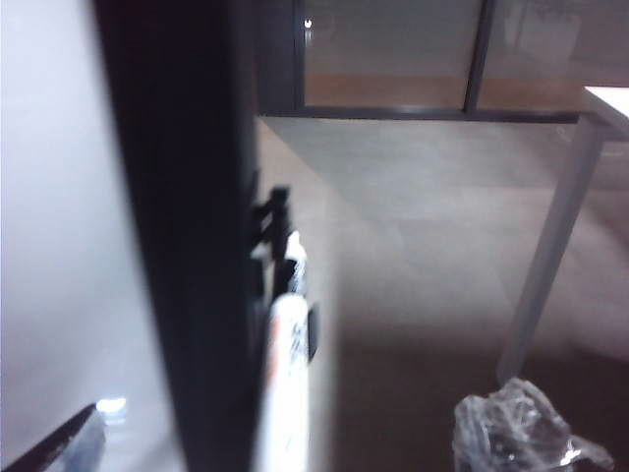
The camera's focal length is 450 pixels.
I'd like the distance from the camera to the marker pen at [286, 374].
10.2 cm

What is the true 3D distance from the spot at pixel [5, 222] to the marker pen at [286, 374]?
11.2 cm

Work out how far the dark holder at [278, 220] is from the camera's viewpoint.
15.2 cm

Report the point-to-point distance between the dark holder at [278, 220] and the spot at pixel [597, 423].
121.4 cm

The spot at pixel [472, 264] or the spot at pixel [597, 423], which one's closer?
the spot at pixel [597, 423]

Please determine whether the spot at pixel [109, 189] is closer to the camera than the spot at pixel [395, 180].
yes

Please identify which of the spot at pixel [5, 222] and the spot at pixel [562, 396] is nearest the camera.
the spot at pixel [5, 222]

